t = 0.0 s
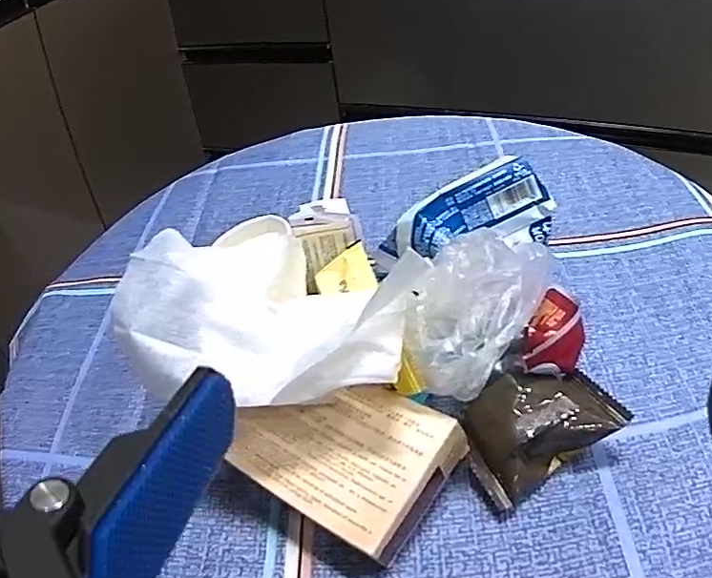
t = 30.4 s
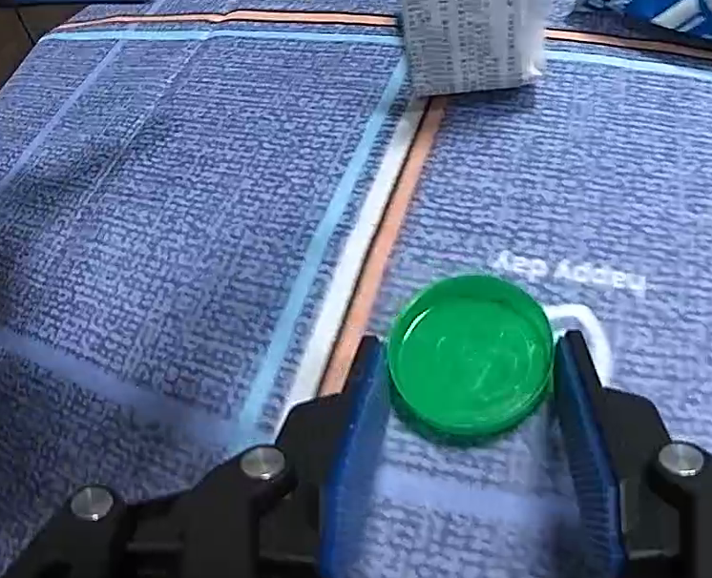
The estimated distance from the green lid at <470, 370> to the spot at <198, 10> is 22.4 centimetres.
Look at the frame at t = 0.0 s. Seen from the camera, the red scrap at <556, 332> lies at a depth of 27.2 centimetres.
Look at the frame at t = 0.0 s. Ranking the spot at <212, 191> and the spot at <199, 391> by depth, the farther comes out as the spot at <212, 191>.
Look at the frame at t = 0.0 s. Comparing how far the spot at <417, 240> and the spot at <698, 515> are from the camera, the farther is the spot at <417, 240>.
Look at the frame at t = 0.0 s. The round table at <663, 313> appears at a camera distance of 33.6 centimetres.
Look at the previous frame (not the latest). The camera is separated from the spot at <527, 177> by 36.0 centimetres.
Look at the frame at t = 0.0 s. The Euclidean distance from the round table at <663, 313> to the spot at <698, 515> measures 14.7 centimetres.
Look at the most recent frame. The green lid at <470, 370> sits 12.8 centimetres from the camera.
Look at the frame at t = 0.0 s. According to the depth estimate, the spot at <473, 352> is 25.2 centimetres from the camera.
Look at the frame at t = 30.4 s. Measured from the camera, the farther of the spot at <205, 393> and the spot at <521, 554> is the spot at <205, 393>.
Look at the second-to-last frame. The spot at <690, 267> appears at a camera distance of 35.7 centimetres.
